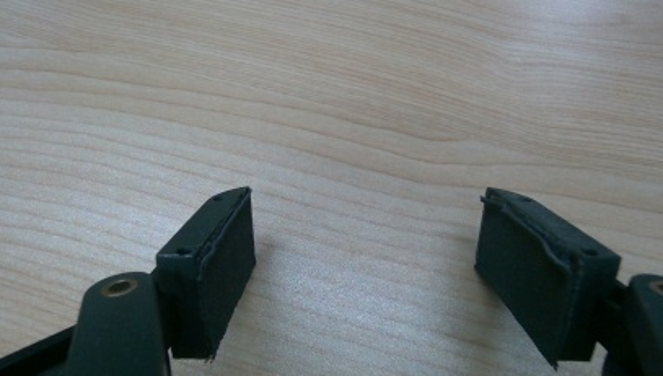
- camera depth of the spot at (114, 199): 0.115 meters.
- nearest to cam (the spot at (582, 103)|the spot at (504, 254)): The spot at (504, 254).
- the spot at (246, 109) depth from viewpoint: 0.133 meters.
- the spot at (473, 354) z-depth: 0.092 meters.
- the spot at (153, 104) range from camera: 0.135 meters.
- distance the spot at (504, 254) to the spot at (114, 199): 0.115 meters.
